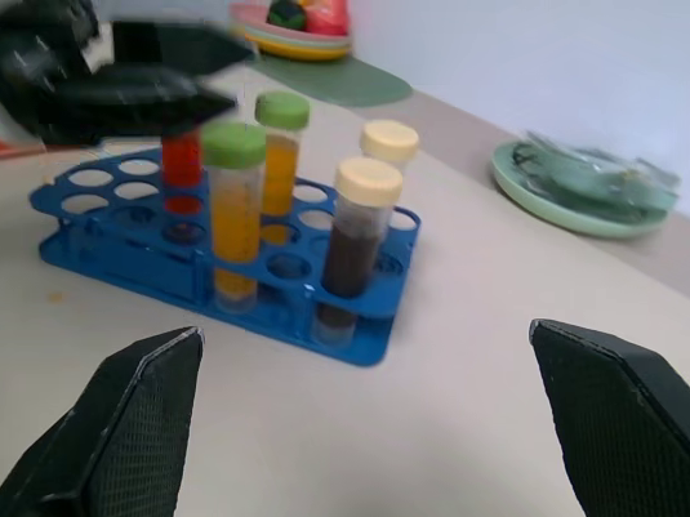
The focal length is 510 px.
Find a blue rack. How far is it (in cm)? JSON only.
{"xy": [134, 245], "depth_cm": 31.0}
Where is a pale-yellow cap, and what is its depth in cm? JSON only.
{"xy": [366, 181], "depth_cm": 23.3}
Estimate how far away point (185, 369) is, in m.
0.09
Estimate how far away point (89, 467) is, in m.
0.06
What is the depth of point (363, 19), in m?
0.79
